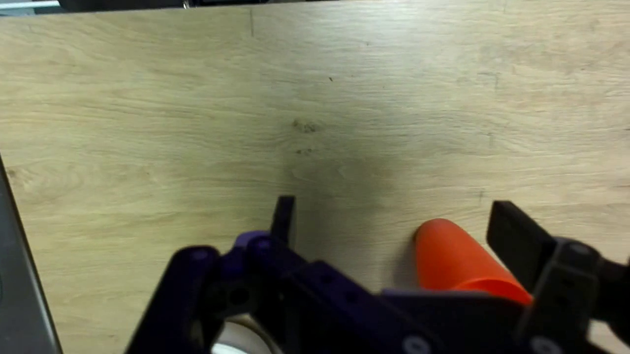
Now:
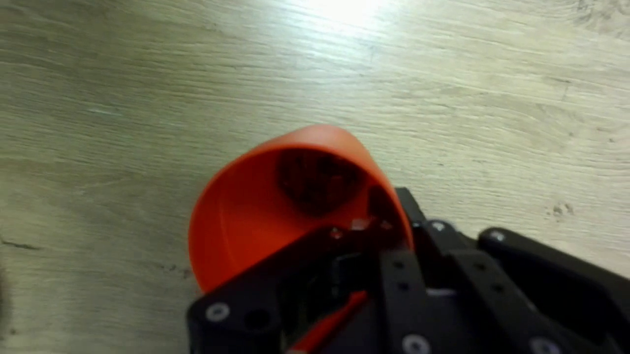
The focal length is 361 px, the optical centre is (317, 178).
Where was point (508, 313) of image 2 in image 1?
on the gripper
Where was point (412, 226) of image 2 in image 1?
on the gripper
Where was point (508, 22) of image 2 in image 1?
[571, 161]
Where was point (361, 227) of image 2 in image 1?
on the gripper
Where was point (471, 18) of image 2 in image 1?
[543, 165]
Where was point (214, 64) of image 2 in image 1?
[378, 225]
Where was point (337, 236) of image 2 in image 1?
on the gripper
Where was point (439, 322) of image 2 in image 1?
on the gripper
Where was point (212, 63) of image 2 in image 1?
[377, 225]
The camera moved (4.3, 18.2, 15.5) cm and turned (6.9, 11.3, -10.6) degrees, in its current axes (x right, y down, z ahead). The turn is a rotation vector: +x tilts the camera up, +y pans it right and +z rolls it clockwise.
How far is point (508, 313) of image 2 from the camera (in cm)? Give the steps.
Same point in image 1: it moves with the camera, so can't triangulate
Depth by eye ≈ 7.8 cm
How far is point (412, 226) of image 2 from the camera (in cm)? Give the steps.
Same point in image 1: it moves with the camera, so can't triangulate
Depth by eye ≈ 13.5 cm
